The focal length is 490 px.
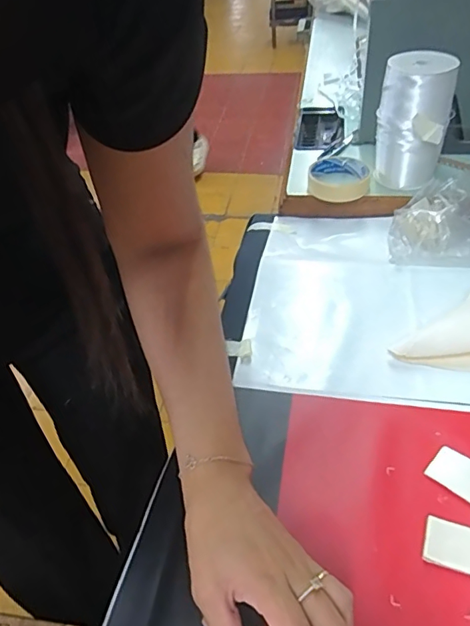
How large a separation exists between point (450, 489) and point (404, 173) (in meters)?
0.432

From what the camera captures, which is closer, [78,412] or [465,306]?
[465,306]

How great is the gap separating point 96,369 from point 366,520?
1.228 feet

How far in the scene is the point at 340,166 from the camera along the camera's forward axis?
69.6cm

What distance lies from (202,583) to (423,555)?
159mm

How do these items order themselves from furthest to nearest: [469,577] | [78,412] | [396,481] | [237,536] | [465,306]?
[78,412] > [465,306] > [396,481] > [469,577] > [237,536]

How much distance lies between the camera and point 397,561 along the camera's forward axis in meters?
0.343

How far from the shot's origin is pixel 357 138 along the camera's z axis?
0.768 meters

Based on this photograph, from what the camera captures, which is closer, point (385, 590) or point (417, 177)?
point (385, 590)

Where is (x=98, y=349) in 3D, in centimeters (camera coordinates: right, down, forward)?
(-15.9, 4.3, 56.8)

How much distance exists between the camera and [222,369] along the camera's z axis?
376 millimetres

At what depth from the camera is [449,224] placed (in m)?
0.595

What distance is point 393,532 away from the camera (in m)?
0.358

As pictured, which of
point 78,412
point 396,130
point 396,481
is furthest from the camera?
point 78,412

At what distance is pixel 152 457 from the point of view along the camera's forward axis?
0.751 metres

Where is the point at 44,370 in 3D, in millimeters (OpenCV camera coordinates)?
(-237, 71, 609)

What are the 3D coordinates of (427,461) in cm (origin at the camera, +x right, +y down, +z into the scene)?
(15.7, 12.1, 39.4)

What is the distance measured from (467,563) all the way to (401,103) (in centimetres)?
50.4

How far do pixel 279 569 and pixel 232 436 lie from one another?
0.099 m

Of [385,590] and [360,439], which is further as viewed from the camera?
[360,439]

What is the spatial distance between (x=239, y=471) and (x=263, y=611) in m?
0.093

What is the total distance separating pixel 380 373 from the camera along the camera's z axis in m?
0.467

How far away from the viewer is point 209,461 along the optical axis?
1.108 feet
